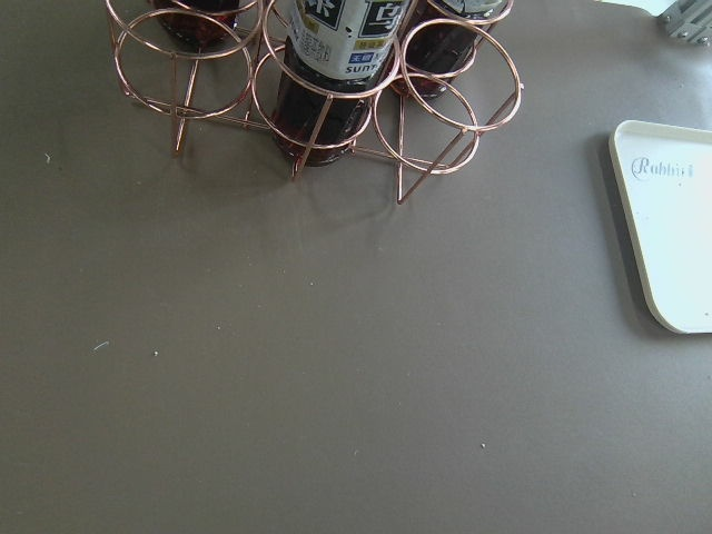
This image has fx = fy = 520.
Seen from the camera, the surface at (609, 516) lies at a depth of 40.3 cm.
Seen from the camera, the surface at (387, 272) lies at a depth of 40.9 cm.
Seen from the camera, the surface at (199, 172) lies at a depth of 38.6 cm.
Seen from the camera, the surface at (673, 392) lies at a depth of 45.8 cm.
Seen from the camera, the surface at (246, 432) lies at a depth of 34.2 cm.
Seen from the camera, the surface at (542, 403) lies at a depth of 41.5 cm.
